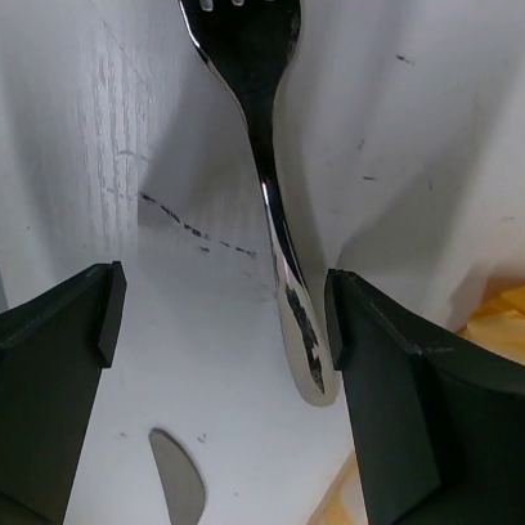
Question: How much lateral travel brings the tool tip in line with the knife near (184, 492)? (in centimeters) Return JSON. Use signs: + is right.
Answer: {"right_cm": -2.3}

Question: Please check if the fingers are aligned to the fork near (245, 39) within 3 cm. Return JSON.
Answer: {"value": false}

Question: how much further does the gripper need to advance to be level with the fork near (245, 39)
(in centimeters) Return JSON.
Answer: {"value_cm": 2.3}

